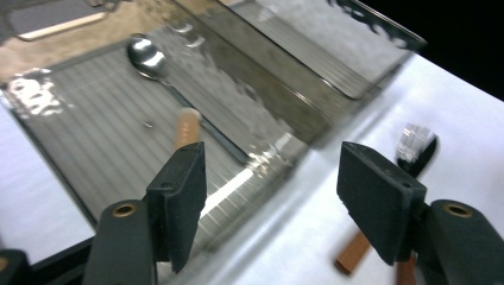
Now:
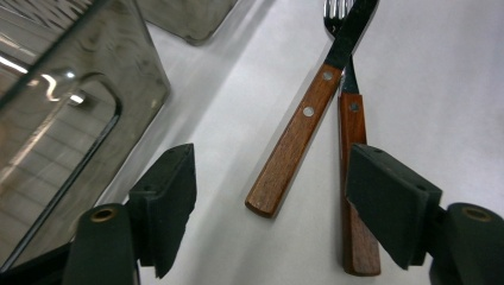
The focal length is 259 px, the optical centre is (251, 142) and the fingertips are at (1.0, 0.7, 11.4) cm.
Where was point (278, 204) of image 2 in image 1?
[355, 266]
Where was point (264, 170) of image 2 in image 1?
[351, 245]
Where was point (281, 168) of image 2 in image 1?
[361, 245]
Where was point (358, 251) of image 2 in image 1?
out of view
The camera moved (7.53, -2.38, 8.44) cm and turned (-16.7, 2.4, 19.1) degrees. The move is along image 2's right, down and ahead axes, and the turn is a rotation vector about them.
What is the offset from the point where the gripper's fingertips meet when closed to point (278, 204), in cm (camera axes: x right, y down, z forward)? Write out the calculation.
In image 1: (355, 266)
Lens distortion: small
Corrected for the turn = (355, 266) rotated by (16.7, -2.4, -19.1) degrees = (356, 148)
Shift in x = 356 − 278 = 78 px
Pixels from centre = 356 − 251 = 105 px
Depth = (focal length × move right − pixels from centre × move ahead) / shift = (259 × 7.53 − 105 × 8.44) / 78 = (1950.27 − 886.2) / 78 = 1064.07 / 78 = 13.6 cm
Right of the camera = (x − centre x) × depth / focal length = (278 − 251) × 13.6 / 259 = 1.4 cm
Down from the camera = (y − centre y) × depth / focal length = (204 − 142) × 13.6 / 259 = 3.3 cm
Offset = (right, down, depth) − fingertips = (1.4, 3.3, 13.6) − (1.0, 0.7, 11.4) = (0.4, 2.6, 2.2) cm
If I closed now, would that point be between the fingertips? no
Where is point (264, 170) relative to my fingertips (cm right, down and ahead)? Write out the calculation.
In image 1: (351, 245)
Lens distortion: small
Corrected for the turn = (351, 245) rotated by (16.7, -2.4, -19.1) degrees = (348, 132)
Shift in x = 348 − 264 = 84 px
Pixels from centre = 348 − 251 = 97 px
Depth = (focal length × move right − pixels from centre × move ahead) / shift = (259 × 7.53 − 97 × 8.44) / 84 = (1950.27 − 818.68) / 84 = 1131.59 / 84 = 13.5 cm
Right of the camera = (x − centre x) × depth / focal length = (264 − 251) × 13.5 / 259 = 0.7 cm
Down from the camera = (y − centre y) × depth / focal length = (170 − 142) × 13.5 / 259 = 1.5 cm
Offset = (right, down, depth) − fingertips = (0.7, 1.5, 13.5) − (1.0, 0.7, 11.4) = (-0.3, 0.8, 2.1) cm
If I closed now, would that point be between the fingertips? no
